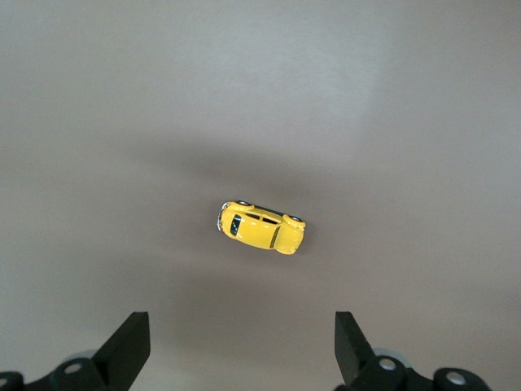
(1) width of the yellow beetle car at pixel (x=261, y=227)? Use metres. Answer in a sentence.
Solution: The yellow beetle car at pixel (x=261, y=227) measures 0.049 metres across.
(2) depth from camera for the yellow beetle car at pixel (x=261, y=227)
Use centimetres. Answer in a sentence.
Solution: The z-distance from the camera to the yellow beetle car at pixel (x=261, y=227) is 37.1 centimetres.
